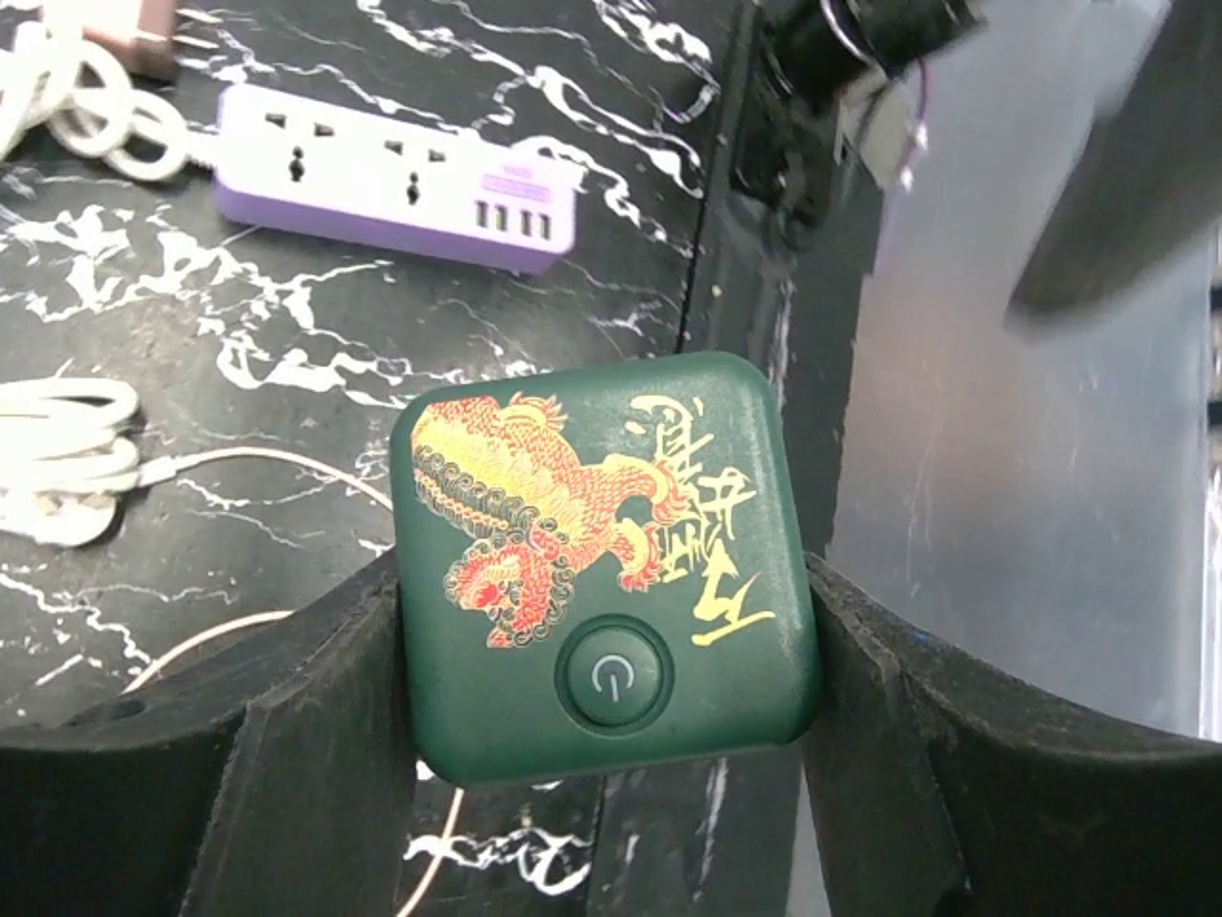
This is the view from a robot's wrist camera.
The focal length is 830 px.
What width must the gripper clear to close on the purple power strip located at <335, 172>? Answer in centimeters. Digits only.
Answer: 5.5
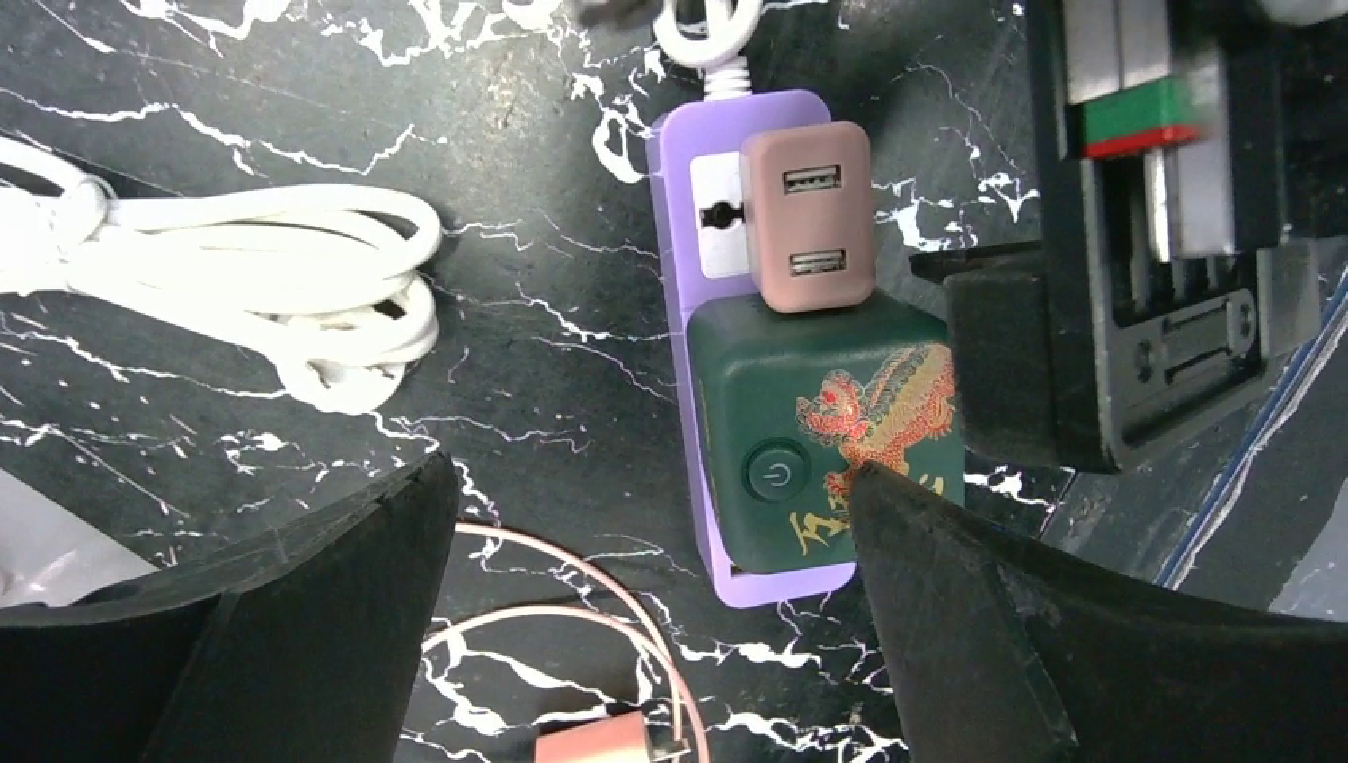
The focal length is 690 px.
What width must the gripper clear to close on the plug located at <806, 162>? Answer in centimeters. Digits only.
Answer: 2.8
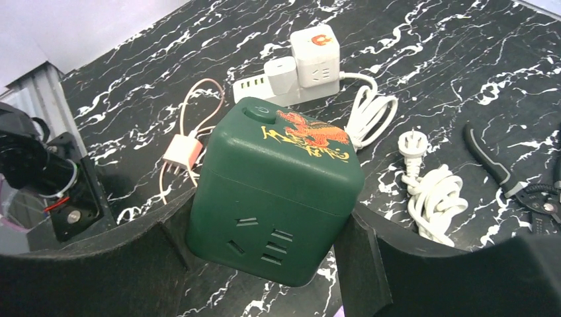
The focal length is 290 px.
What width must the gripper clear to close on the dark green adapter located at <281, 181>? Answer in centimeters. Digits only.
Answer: 5.3
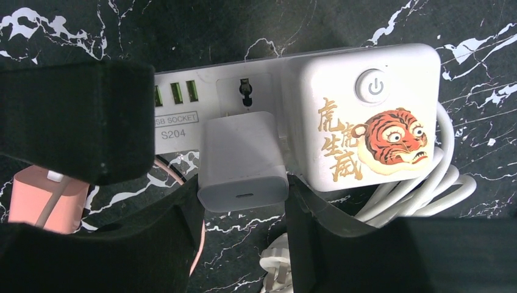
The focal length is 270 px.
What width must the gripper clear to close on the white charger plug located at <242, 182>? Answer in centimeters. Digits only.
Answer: 3.9
